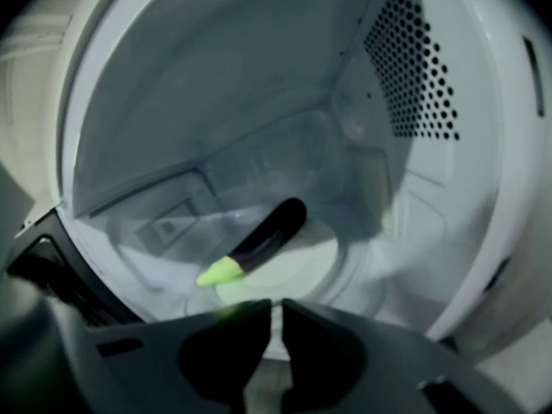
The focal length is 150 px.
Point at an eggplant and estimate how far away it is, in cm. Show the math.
Pixel: (286, 220)
Opposite edges: (215, 284), (304, 205)
Span in the image = sqrt((304 - 215)**2 + (284 - 205)**2) = 119 px
Real span ~ 14.4 cm
Distance from the camera = focal length * real span / span in the image = 150 * 14.4 / 119 = 18.2 cm
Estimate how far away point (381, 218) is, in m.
0.113
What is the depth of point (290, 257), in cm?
16.2
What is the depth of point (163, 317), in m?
0.160
